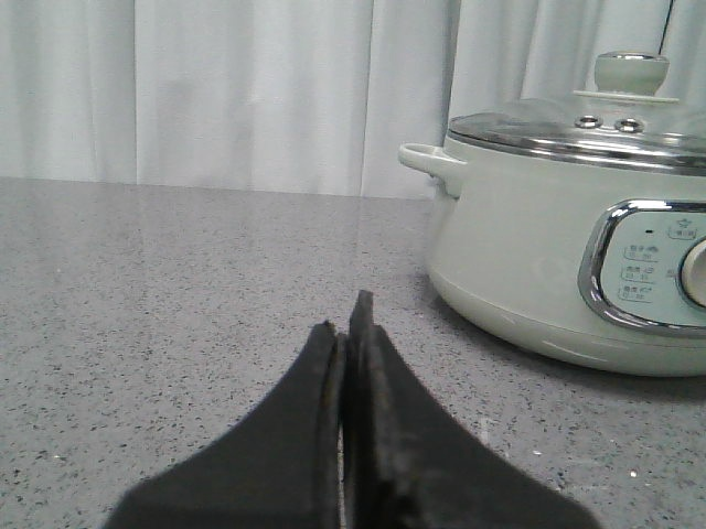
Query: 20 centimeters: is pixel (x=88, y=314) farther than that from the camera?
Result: yep
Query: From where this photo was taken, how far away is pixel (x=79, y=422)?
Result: approx. 26 centimeters
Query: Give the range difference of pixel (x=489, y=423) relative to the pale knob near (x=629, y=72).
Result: approx. -8 centimeters
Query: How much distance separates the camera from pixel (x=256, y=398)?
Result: approx. 29 centimeters
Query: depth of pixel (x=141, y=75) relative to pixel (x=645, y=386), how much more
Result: approx. 38 centimeters
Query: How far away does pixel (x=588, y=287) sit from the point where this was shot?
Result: approx. 30 centimeters
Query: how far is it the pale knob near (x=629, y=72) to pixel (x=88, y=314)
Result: approx. 40 centimeters
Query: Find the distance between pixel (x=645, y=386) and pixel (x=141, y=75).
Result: approx. 67 centimeters
